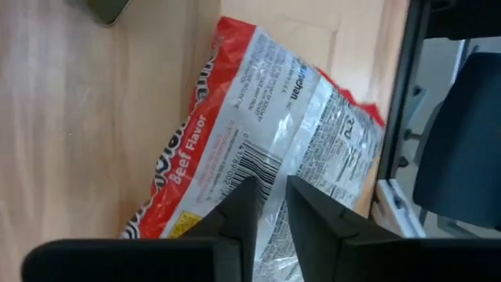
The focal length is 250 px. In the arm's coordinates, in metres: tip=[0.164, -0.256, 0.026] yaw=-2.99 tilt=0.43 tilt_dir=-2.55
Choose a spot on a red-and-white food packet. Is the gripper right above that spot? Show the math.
Red-and-white food packet: at (275, 125)
Where the gripper would land: (275, 187)
Error right in the image ≈ -0.004 m
Error up in the image ≈ 0.027 m
Image right, in the arm's axes = (cos(yaw), sin(yaw)) = (cos(-2.99), sin(-2.99)) = (-0.989, -0.151)
Image up, in the arm's axes = (-sin(yaw), cos(yaw)) = (0.151, -0.989)
Move = error right * image right + error up * image up = -0.004 * (-0.989, -0.151) + 0.027 * (0.151, -0.989) = (0.008, -0.026) m
Target = tip + move = (0.164, -0.256) + (0.008, -0.026) = (0.172, -0.282) m
Length of the move = sqrt(0.008^2 + (-0.026)^2) = 0.027 m
Lined up (within 0.02 m)? 0.027 >= 0.02, so no
